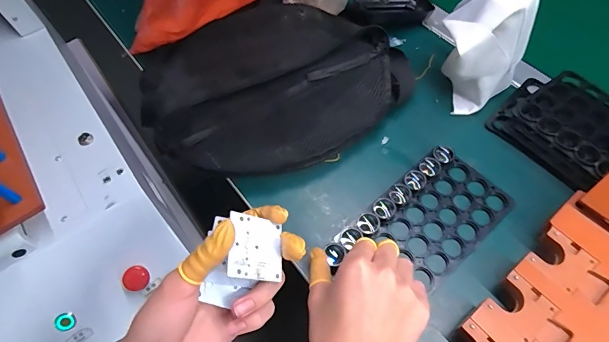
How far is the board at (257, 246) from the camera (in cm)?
26.8
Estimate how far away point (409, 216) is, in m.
0.370
